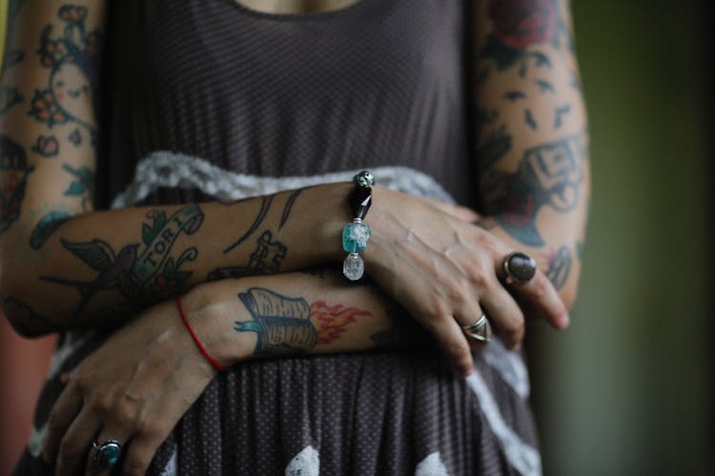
What's the distance from my viewpoint to the red string bracelet at (196, 339) (cm)?
Answer: roughly 67.2 cm
